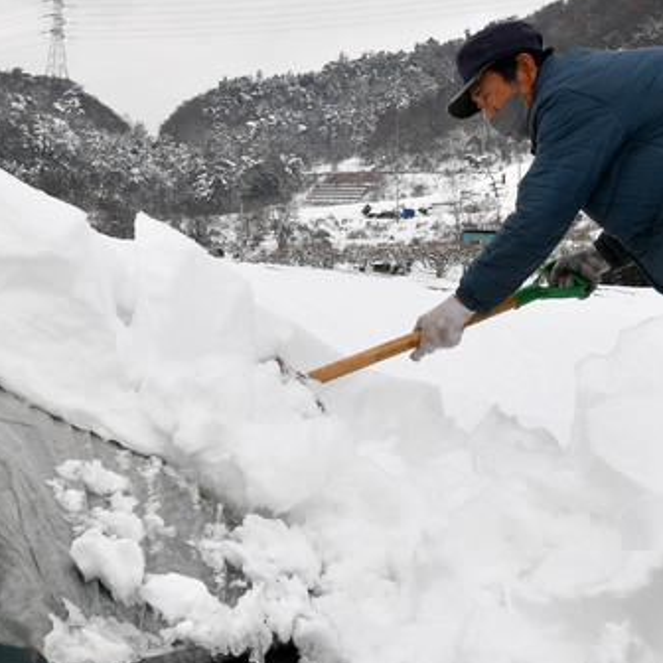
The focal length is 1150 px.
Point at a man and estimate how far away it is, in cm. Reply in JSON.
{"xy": [660, 180], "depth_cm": 256.0}
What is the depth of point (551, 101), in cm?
255.6
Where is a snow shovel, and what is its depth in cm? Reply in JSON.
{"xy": [415, 336], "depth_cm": 279.9}
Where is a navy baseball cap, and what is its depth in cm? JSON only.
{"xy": [488, 56], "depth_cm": 264.1}
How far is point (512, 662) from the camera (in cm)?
184.8
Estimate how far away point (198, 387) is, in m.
2.466
